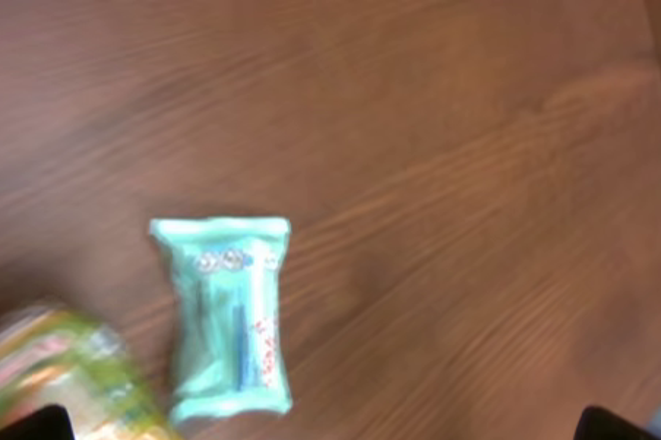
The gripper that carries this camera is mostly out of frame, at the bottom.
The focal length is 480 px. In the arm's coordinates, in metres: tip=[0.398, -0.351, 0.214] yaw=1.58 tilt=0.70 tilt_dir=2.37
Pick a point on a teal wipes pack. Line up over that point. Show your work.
Teal wipes pack: pixel (227, 250)
Going straight down, the gripper lands at: (126, 326)
Gap right in the picture: about 0.051 m
Gap up in the picture: about 0.046 m
Picture right, in the arm's axes = (cos(yaw), sin(yaw)) = (cos(1.58), sin(1.58)) = (-0.009, 1.000)
Picture up, in the arm's axes = (-sin(yaw), cos(yaw)) = (-1.000, -0.009)
Move = gap right * picture right + gap up * picture up = 0.051 * (-0.009, 1.000) + 0.046 * (-1.000, -0.009) = (-0.046, 0.051) m
New position = tip + move = (0.398, -0.351) + (-0.046, 0.051) = (0.352, -0.300) m
Distance to move = sqrt((-0.046)^2 + 0.051^2) = 0.069 m
Lined up to begin with (within 0.02 m)? 0.069 >= 0.02, so no
